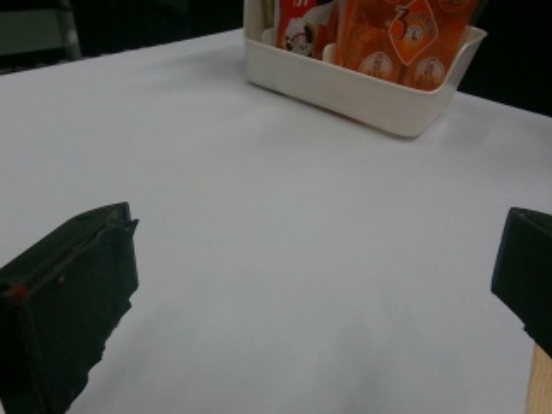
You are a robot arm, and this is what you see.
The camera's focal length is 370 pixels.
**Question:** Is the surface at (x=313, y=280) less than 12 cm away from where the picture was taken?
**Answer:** Nope

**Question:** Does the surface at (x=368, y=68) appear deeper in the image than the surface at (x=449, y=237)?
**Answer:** Yep

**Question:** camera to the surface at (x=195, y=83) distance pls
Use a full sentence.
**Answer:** As far as I can tell, the surface at (x=195, y=83) is 42.4 cm from the camera.

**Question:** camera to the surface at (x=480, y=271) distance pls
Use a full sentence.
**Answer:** In this image, the depth of the surface at (x=480, y=271) is roughly 22.9 cm.

